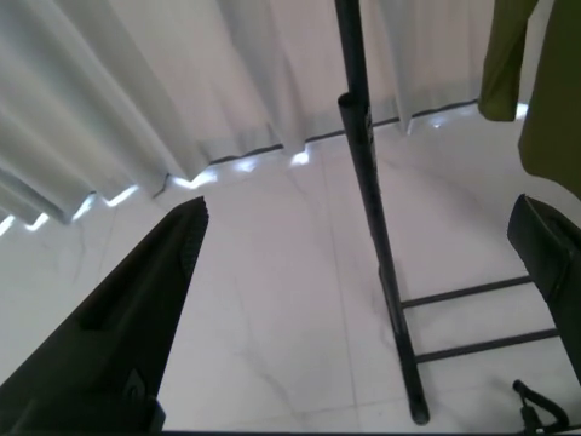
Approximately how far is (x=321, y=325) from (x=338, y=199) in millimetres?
426

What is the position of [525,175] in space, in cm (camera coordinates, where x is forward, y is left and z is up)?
(114.2, -72.2, 13.2)

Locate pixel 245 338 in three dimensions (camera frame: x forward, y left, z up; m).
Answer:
(1.104, 0.122, -0.334)

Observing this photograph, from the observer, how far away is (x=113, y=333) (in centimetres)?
13.5

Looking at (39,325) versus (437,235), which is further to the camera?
(39,325)

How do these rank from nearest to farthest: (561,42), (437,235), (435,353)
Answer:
(561,42), (435,353), (437,235)

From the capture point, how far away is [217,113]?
137.0 centimetres

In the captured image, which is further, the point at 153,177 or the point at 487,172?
the point at 153,177

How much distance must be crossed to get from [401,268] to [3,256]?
146.6 centimetres

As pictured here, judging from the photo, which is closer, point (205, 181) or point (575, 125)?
point (575, 125)

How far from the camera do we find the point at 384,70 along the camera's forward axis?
1.27 meters

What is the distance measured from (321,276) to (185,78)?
2.422 feet

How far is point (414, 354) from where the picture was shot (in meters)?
0.94

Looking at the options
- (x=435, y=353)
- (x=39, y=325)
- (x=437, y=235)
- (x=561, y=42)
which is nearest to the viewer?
(x=561, y=42)

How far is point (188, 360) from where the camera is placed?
1113mm

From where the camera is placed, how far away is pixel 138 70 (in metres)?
1.21

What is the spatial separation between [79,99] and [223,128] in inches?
17.31

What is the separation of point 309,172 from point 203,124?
0.40 meters

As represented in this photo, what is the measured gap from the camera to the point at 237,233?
4.333ft

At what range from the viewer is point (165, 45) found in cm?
115.6

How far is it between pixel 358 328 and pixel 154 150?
927mm

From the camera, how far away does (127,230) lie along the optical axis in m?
1.47

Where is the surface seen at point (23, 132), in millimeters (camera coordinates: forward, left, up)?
(1294, 824, 265)
